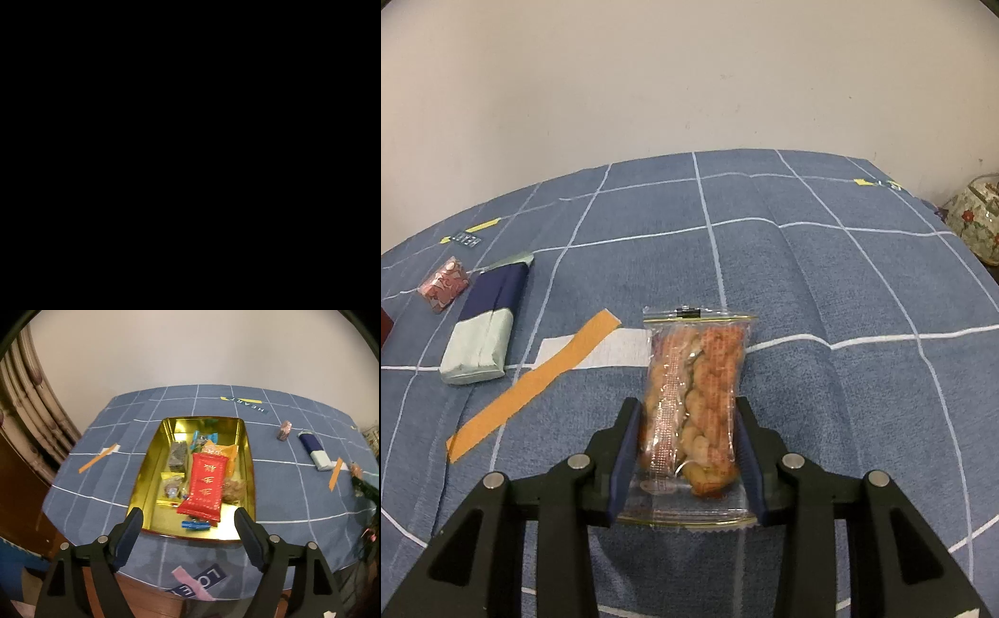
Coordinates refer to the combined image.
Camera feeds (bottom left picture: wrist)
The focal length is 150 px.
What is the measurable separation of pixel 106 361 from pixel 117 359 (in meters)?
0.058

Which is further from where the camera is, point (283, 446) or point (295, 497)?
point (283, 446)

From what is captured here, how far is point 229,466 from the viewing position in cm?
24.8

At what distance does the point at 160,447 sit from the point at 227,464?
0.146 m

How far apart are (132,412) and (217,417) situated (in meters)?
0.310

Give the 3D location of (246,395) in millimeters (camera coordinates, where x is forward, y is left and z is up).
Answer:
(422, -198, 257)

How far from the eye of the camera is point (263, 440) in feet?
0.985

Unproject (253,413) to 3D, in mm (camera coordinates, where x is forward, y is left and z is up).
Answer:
(360, -182, 162)

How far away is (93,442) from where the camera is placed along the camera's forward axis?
0.384 meters

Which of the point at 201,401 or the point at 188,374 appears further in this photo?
the point at 188,374

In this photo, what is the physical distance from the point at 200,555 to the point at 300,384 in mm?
658

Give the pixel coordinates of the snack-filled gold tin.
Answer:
(246, 442)

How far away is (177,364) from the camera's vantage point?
43.5 cm

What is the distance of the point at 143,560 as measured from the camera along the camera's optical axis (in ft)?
0.630

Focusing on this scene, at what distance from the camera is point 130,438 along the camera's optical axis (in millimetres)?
352

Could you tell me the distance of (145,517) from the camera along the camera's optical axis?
229 mm

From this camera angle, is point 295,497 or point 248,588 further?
point 295,497

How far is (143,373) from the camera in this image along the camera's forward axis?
1.562ft
